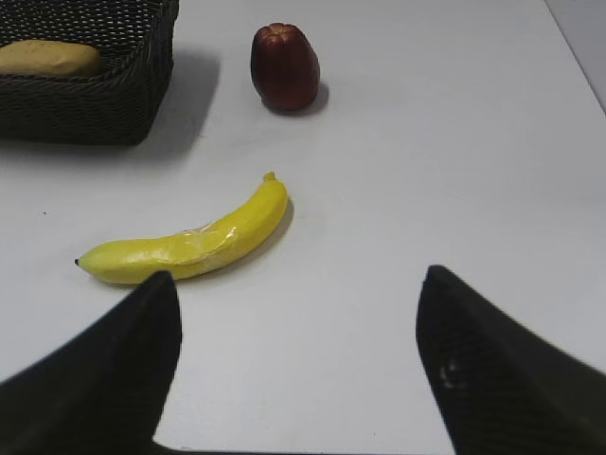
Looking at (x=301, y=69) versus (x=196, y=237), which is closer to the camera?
(x=196, y=237)

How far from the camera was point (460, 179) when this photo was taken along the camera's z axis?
16.73 inches

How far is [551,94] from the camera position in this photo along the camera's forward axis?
1.599 ft

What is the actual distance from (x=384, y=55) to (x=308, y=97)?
126 mm

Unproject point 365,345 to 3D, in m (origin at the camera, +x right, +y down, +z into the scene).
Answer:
(0.044, 0.097, 0.335)

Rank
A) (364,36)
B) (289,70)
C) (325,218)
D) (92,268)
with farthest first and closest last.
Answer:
(364,36) → (289,70) → (325,218) → (92,268)

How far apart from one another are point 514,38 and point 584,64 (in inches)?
3.25

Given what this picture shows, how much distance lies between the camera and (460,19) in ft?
1.901

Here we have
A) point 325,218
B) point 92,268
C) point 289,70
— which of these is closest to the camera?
point 92,268

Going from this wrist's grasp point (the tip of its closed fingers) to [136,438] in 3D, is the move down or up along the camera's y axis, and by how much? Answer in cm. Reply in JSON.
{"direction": "down", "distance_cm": 2.0}

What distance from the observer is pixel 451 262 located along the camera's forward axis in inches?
14.70

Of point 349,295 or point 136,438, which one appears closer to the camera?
point 136,438

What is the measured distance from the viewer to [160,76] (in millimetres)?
479

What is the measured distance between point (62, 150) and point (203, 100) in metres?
0.151

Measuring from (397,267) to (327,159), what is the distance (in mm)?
132

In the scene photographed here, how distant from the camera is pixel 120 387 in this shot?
0.085 metres

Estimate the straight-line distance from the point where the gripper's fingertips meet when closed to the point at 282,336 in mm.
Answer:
231

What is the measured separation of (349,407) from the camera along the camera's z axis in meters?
0.310

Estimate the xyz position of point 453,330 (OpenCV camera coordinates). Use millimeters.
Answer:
(31, 25, 98)

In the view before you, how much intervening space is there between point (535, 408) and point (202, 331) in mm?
308

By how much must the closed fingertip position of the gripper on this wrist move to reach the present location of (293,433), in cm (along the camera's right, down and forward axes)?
(-0.7, 11.9, 18.1)

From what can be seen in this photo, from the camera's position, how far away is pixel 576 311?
34.3 cm

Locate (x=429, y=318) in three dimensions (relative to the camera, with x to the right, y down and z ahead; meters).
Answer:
(0.030, 0.026, 0.112)

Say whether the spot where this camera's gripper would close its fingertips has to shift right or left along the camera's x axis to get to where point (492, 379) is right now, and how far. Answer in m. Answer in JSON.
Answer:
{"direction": "right", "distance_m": 0.034}

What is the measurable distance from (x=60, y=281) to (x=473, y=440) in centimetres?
37.1

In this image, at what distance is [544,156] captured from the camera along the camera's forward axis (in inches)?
17.17

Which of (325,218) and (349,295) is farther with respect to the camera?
(325,218)
